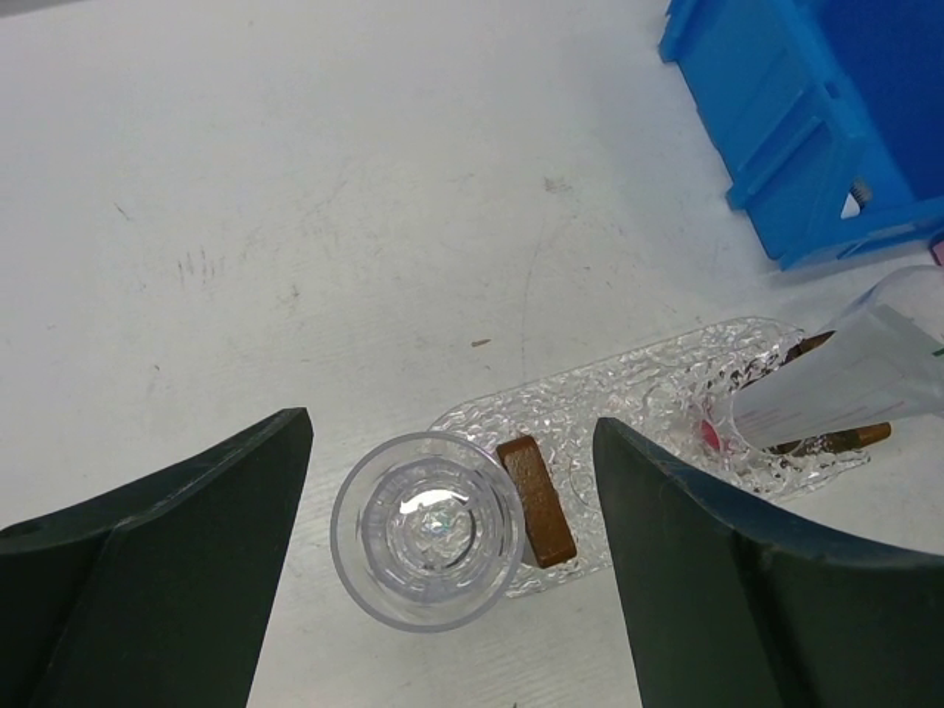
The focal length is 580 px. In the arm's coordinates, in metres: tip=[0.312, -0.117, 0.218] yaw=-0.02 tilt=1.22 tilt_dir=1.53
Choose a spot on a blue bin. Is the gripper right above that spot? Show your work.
Blue bin: at (817, 95)
Where the gripper would land: (445, 484)
Offset right in the image ≈ 0.194 m
Offset up in the image ≈ 0.206 m
Image right, in the arm's axes = (cos(yaw), sin(yaw)) = (cos(-0.02), sin(-0.02)) = (1.000, -0.020)
Image up, in the arm's axes = (-sin(yaw), cos(yaw)) = (0.020, 1.000)
Move = offset right × image right + offset up × image up = 0.194 × (1.000, -0.020) + 0.206 × (0.020, 1.000) = (0.198, 0.202) m
Target = tip + move = (0.312, -0.117) + (0.198, 0.202) = (0.510, 0.085) m
Length of the move = √(0.198² + 0.202²) = 0.283 m
Lined up (within 0.02 m)? 0.283 ≥ 0.02, so no
